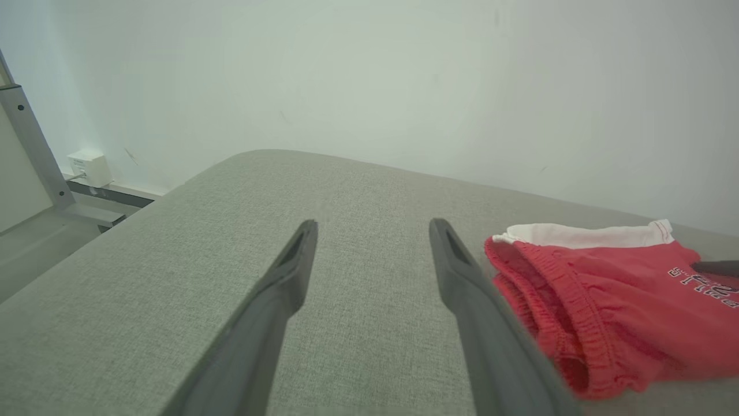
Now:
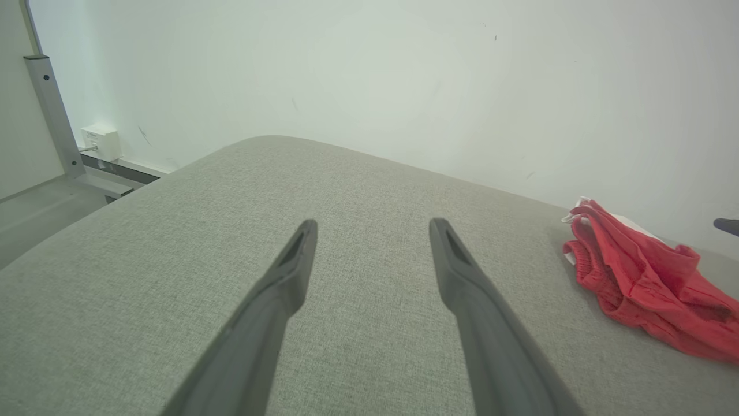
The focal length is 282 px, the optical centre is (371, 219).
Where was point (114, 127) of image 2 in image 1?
[101, 151]
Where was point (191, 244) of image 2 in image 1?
[159, 304]
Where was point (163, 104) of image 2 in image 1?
[146, 123]
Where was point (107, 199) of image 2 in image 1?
[100, 228]
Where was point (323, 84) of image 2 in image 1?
[310, 86]
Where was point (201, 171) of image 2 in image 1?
[177, 203]
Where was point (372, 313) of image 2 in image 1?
[380, 381]
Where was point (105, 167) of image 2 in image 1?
[97, 193]
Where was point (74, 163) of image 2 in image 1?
[61, 193]
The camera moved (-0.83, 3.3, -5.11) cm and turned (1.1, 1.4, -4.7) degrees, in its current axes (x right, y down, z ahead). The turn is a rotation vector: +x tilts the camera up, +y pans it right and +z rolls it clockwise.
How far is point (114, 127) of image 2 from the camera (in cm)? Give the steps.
Match in image 1: (101, 151)
Lens distortion: too large to triangulate
Estimated depth ≈ 81.3 cm
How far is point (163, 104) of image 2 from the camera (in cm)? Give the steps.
Match in image 1: (146, 123)
Lens distortion: too large to triangulate
Estimated depth ≈ 74.5 cm
